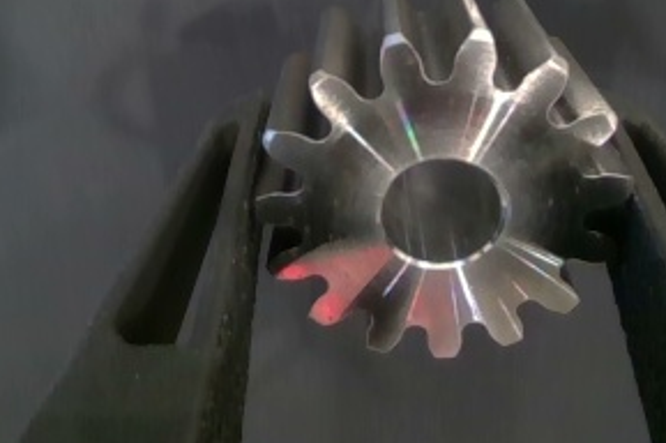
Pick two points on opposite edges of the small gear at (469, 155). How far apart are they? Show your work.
Physical span ≈ 4.9 cm
Opposite edges: (326, 323), (562, 48)
Apparent span = sqrt((562 - 326)^2 + (323 - 48)^2) = 362 px
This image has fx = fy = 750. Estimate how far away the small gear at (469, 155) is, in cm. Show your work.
Distance = focal length * physical span / apparent span = 750 * 4.9 / 362 = 10.2 cm
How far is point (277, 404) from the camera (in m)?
0.232
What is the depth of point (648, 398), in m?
0.092
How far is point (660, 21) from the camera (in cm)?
16.8
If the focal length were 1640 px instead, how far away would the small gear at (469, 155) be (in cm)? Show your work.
Distance = focal length * physical span / apparent span = 1640 * 4.9 / 362 = 22.2 cm
